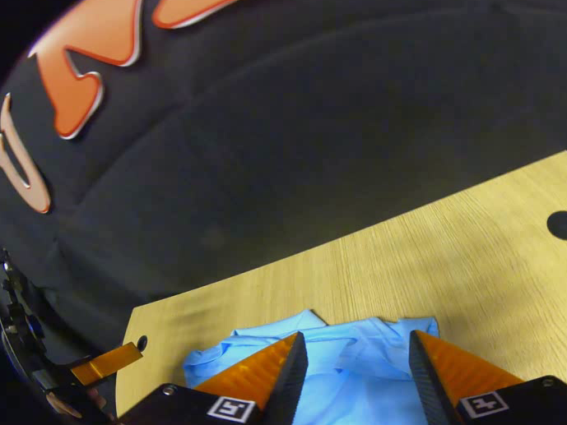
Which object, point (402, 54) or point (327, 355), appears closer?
point (402, 54)

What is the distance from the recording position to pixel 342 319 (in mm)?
284

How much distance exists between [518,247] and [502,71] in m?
0.229

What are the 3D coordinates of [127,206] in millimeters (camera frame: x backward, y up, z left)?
(-335, 12, 230)

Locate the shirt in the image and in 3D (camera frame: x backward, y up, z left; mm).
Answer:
(357, 399), at (-188, -204, -57)

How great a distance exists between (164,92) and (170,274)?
375 millimetres

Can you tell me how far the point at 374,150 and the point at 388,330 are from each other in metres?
0.220

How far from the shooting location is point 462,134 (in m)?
0.236

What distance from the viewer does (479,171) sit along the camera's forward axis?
0.279 metres

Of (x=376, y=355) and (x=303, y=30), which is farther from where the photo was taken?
(x=376, y=355)

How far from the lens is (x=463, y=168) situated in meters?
0.276

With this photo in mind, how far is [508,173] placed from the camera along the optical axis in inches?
11.21

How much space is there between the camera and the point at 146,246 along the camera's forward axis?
0.403 meters

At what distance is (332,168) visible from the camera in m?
0.285

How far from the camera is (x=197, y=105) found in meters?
0.228

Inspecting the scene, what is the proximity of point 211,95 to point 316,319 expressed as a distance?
0.297m

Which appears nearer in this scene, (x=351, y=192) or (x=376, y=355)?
(x=376, y=355)

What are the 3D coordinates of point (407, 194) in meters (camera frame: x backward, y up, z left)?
(-0.315, 0.028, -0.159)
